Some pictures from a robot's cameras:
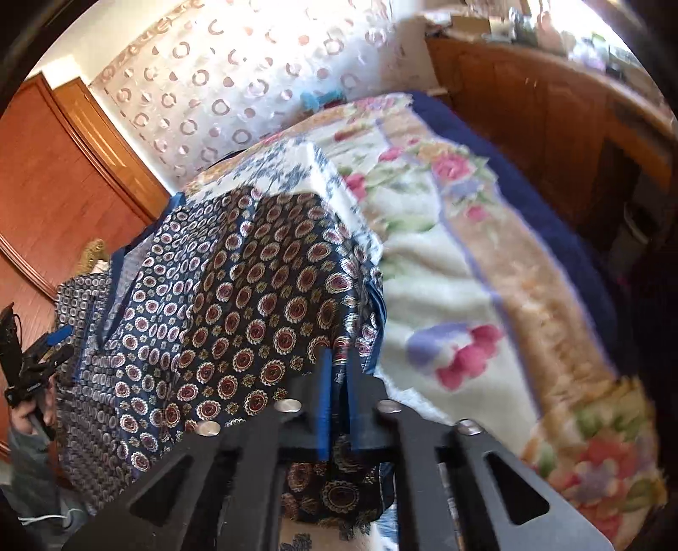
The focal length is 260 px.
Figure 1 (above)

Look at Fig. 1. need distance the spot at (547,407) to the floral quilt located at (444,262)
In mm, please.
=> 288 mm
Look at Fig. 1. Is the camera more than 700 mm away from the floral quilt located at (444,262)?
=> no
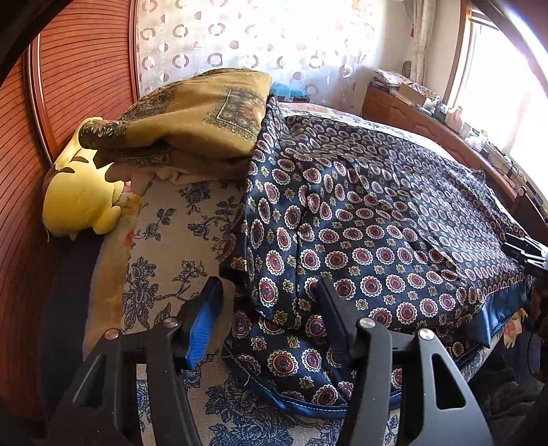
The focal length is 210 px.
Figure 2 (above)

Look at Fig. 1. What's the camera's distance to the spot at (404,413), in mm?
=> 74 mm
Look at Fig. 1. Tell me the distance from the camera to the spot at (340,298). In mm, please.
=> 134 mm
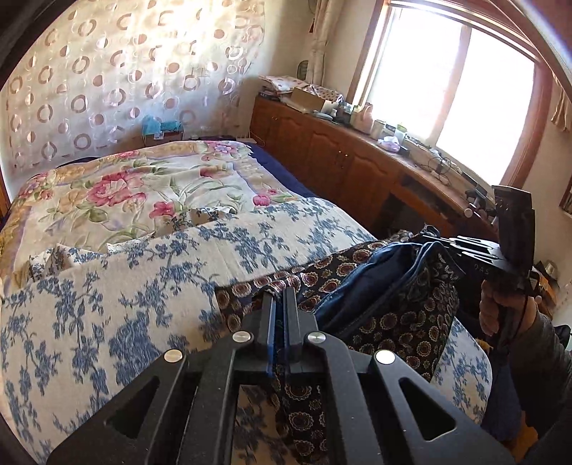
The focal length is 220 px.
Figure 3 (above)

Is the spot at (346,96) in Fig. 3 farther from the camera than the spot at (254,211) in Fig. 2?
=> yes
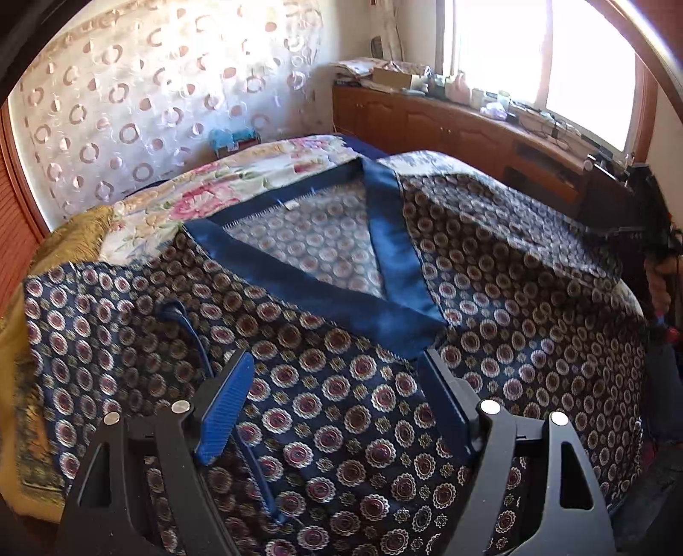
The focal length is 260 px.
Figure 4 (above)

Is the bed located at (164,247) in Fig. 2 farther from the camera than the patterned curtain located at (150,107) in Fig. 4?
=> no
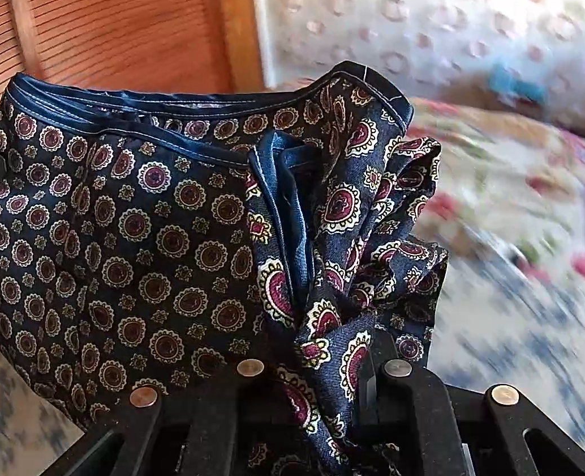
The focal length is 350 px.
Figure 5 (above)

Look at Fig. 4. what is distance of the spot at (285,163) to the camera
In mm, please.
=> 1016 mm
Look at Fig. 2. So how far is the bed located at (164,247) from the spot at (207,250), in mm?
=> 32 mm
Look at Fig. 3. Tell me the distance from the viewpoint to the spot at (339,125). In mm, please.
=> 1327 mm
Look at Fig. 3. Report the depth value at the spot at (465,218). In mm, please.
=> 787 mm
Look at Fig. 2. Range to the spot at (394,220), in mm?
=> 170 mm
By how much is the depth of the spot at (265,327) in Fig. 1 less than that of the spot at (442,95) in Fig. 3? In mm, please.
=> 810 mm
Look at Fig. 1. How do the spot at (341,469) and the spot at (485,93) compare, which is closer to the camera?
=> the spot at (341,469)
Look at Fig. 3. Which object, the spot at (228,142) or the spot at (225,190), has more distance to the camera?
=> the spot at (228,142)
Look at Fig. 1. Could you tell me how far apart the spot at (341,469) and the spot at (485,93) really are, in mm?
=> 1546 mm
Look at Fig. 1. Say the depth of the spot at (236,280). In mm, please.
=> 178 mm
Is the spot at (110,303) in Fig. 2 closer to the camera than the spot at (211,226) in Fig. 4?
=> no
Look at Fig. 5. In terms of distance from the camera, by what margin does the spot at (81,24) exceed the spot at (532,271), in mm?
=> 141 mm
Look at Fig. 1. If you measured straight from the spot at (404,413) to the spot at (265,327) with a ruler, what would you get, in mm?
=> 99 mm
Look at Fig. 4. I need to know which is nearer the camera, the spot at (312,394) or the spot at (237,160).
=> the spot at (312,394)
